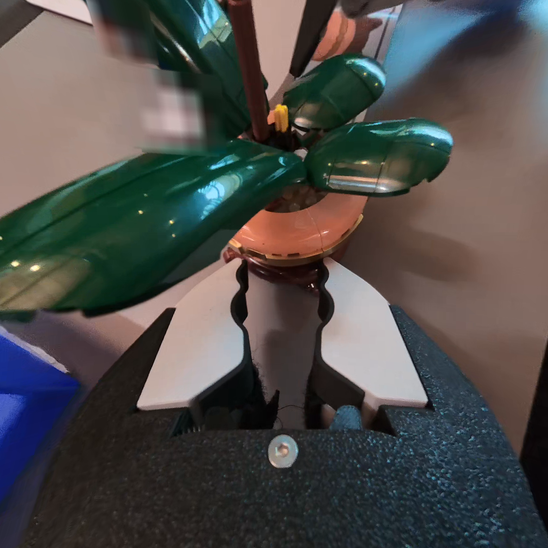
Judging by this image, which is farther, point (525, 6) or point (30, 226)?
point (525, 6)

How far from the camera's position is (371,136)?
0.079 metres

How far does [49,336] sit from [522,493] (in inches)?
9.42

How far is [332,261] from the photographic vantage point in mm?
119

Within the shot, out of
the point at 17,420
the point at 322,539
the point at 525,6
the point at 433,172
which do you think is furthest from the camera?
the point at 525,6

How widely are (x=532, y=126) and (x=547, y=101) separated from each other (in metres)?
0.031

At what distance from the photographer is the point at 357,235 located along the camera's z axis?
7.03 inches

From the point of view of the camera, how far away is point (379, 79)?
105 mm

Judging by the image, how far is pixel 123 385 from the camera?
6.8 centimetres

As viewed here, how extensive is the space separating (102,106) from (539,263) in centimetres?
38.0

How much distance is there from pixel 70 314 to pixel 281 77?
0.679 ft

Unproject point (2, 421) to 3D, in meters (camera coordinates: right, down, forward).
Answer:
(-0.113, 0.062, 0.108)

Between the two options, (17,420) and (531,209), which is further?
(531,209)

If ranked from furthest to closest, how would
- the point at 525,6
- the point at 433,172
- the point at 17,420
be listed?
the point at 525,6
the point at 17,420
the point at 433,172

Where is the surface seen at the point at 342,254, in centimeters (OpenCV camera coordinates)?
(4.5, -1.3, 16.1)

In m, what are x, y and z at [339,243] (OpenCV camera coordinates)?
(0.030, -0.014, 0.114)

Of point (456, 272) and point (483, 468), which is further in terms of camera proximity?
point (456, 272)

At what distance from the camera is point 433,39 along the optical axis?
0.234 m

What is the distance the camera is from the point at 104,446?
55mm

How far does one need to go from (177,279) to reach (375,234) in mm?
156

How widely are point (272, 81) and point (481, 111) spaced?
19.0 cm

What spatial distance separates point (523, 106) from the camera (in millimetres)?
200

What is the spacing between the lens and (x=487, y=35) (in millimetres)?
229
